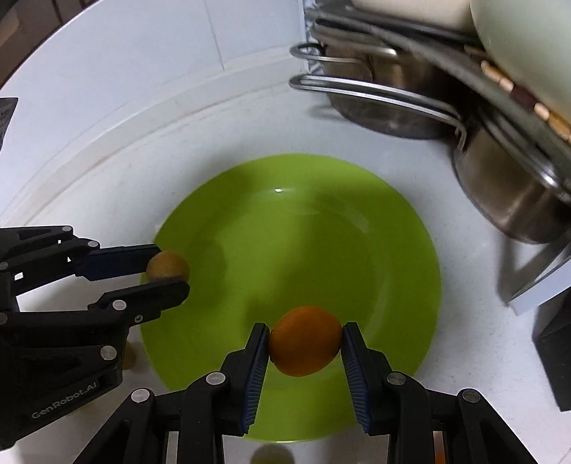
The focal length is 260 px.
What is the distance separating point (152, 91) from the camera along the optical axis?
1.017 ft

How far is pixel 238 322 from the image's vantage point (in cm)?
16.9

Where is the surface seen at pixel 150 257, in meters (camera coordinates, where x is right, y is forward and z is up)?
(-0.087, 0.150, -0.014)

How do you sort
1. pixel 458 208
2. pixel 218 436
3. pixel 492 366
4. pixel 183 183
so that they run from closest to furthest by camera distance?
pixel 218 436 → pixel 492 366 → pixel 458 208 → pixel 183 183

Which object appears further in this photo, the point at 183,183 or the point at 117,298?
the point at 183,183

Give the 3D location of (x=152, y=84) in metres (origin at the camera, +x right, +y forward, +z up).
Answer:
(-0.199, 0.301, 0.223)

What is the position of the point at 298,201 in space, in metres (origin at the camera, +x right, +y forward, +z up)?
(0.011, 0.217, 0.026)

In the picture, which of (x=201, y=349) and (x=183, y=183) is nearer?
(x=201, y=349)

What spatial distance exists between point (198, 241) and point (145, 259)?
61 millimetres

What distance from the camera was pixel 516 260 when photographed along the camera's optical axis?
0.161 m

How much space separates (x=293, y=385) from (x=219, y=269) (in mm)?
101

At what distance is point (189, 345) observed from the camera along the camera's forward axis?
0.158 m

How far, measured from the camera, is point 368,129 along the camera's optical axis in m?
0.272

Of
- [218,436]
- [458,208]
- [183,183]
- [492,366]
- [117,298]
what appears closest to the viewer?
[218,436]

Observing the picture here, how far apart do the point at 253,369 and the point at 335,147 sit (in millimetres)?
233

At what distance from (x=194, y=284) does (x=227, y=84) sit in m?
0.300

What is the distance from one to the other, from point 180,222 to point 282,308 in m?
0.114

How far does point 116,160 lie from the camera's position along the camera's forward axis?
13.10 inches

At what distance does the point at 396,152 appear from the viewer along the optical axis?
0.808 feet

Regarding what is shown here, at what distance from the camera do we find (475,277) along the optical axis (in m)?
0.162

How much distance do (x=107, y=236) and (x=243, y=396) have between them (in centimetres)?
26.5

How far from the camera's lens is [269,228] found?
20.7cm

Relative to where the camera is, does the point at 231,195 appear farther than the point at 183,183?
No
